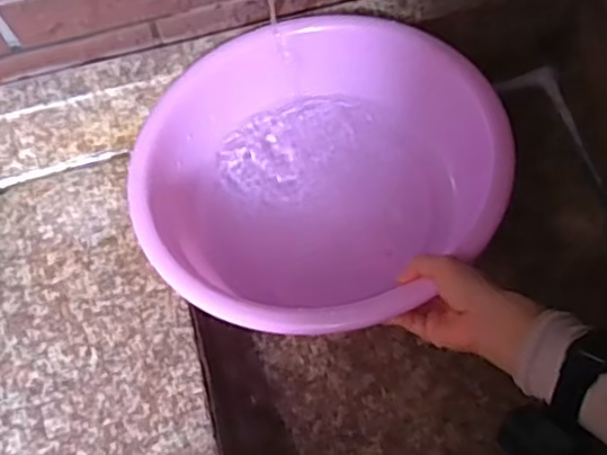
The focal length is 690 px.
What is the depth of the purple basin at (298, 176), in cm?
65.4
